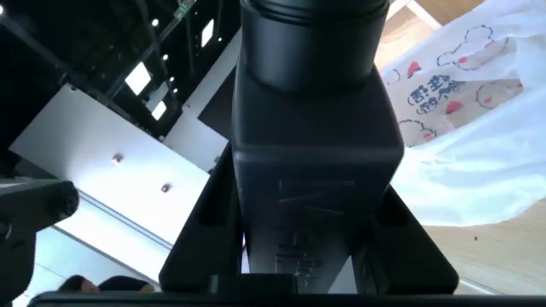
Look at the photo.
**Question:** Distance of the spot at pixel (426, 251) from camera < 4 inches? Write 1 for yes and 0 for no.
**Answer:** 1

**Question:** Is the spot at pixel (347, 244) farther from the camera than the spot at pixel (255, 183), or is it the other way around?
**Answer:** I'd go with the spot at pixel (347, 244).

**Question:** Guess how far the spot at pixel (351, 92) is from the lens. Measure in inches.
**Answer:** Estimated at 2.7 inches.

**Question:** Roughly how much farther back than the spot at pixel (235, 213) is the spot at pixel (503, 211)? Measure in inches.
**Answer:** That's about 8.1 inches.

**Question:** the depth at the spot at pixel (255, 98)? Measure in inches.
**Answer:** The spot at pixel (255, 98) sits about 2.6 inches away.

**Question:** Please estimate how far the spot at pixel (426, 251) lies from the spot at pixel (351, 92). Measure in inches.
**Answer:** I'd say 1.8 inches.

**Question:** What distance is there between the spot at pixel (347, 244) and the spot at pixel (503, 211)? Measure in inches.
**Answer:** Estimated: 11.6 inches.

